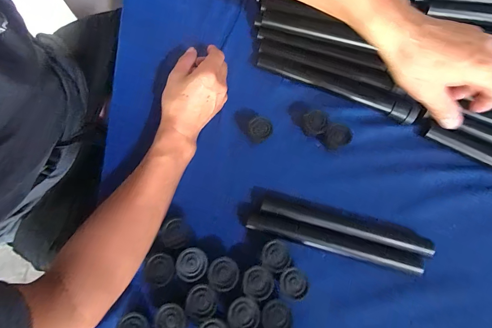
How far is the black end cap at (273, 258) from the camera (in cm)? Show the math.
Opposite edges: (275, 239), (275, 273)
Physical size ≈ 4.2 cm
Apparent size = 273 - 239 = 34 px
Focal length ≈ 280 px
Depth = focal length * physical size / apparent size = 280 * 4.2 / 34 = 34.6 cm
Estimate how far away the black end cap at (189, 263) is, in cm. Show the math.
Opposite edges: (191, 247), (191, 283)
Physical size ≈ 4.2 cm
Apparent size = 283 - 247 = 36 px
Depth = focal length * physical size / apparent size = 280 * 4.2 / 36 = 32.7 cm
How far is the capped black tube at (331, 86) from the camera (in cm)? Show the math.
Opposite edges: (258, 55), (417, 118)
Physical size ≈ 26.7 cm
Apparent size = sqrt((417 - 258)^2 + (118 - 55)^2) = 171 px
Depth = focal length * physical size / apparent size = 280 * 26.7 / 171 = 43.7 cm
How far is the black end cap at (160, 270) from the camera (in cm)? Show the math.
Opposite edges: (159, 253), (159, 287)
Physical size ≈ 4.0 cm
Apparent size = 287 - 253 = 34 px
Depth = focal length * physical size / apparent size = 280 * 4.0 / 34 = 32.9 cm
